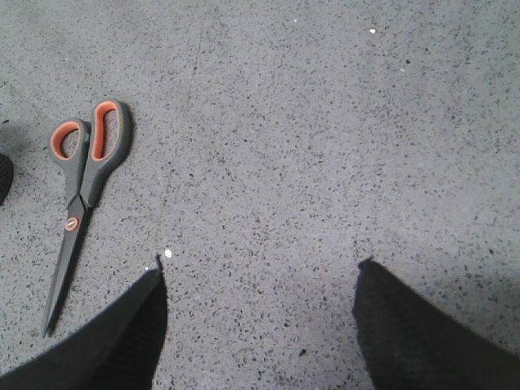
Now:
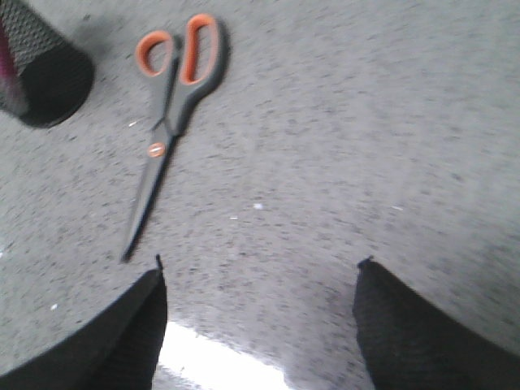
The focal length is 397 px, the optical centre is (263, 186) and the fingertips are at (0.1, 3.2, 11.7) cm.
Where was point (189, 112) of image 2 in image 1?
[102, 185]
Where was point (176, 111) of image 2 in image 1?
[89, 185]
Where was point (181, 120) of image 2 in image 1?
[94, 193]
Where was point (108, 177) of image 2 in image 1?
[30, 259]
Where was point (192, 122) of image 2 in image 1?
[105, 193]
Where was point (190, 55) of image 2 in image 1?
[99, 136]
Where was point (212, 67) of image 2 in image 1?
[119, 142]
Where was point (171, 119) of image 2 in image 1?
[84, 193]
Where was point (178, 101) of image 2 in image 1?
[90, 176]
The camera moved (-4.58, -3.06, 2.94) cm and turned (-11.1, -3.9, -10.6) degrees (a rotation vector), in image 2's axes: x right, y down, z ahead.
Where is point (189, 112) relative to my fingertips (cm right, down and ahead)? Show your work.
Same point in image 1: (102, 185)
Lens distortion: small
With the camera's turn undone = (102, 185) rotated by (11.1, 3.9, 10.6) degrees = (139, 81)
Disparity in x = 139 - 189 = -50 px
Pixels from centre = 139 - 263 = -124 px
Depth = (focal length * move right - pixels from centre * move ahead) / disparity = (397 * (-4.58) - (-124) * 2.94) / (-50) = (-1818.26 - (-364.56)) / (-50) = -1453.7 / (-50) = 29.1 cm
Right of the camera = (x - centre x) * depth / focal length = (189 - 263) * 29.1 / 397 = -5.4 cm
Down from the camera = (y - centre y) * depth / focal length = (112 - 186) * 29.1 / 397 = -5.4 cm
From the fingertips = (right, down, depth) - fingertips = (-5.4, -5.4, 29.1) - (0.1, 3.2, 11.7) = (-5.5, -8.6, 17.4) cm
Between the fingers? no
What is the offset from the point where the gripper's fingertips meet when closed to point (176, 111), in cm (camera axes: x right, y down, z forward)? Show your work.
Same point in image 1: (89, 185)
Lens distortion: small
With the camera's turn undone = (89, 185) rotated by (11.1, 3.9, 10.6) degrees = (126, 79)
Disparity in x = 126 - 176 = -50 px
Pixels from centre = 126 - 263 = -137 px
Depth = (focal length * move right - pixels from centre * move ahead) / disparity = (397 * (-4.58) - (-137) * 2.94) / (-50) = (-1818.26 - (-402.78)) / (-50) = -1415.48 / (-50) = 28.3 cm
Right of the camera = (x - centre x) * depth / focal length = (176 - 263) * 28.3 / 397 = -6.2 cm
Down from the camera = (y - centre y) * depth / focal length = (111 - 186) * 28.3 / 397 = -5.3 cm
From the fingertips = (right, down, depth) - fingertips = (-6.2, -5.3, 28.3) - (0.1, 3.2, 11.7) = (-6.3, -8.5, 16.6) cm
Between the fingers? no
